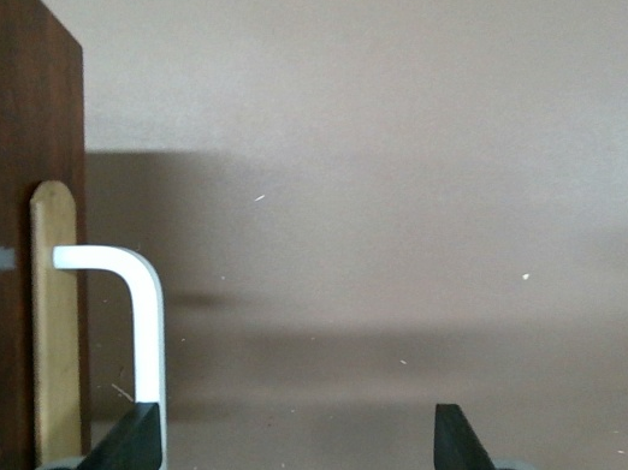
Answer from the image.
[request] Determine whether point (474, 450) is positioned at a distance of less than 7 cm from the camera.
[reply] no
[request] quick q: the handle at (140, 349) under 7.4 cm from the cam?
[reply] no
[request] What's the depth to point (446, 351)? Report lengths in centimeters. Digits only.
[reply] 31.2
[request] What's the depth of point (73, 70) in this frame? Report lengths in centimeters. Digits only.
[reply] 17.8
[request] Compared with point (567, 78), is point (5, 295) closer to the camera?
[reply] yes
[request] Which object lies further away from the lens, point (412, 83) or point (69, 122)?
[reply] point (412, 83)
